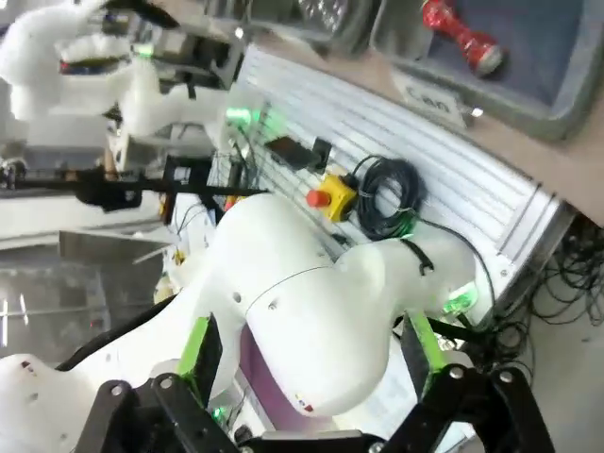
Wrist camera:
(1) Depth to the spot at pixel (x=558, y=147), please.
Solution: 12.2in.
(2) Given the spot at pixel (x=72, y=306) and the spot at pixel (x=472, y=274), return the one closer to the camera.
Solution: The spot at pixel (x=472, y=274).
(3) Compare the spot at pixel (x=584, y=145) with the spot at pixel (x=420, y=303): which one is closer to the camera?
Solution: The spot at pixel (x=584, y=145).
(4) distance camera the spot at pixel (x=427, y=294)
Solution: 17.1in.
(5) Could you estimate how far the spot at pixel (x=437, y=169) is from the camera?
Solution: 22.9in.
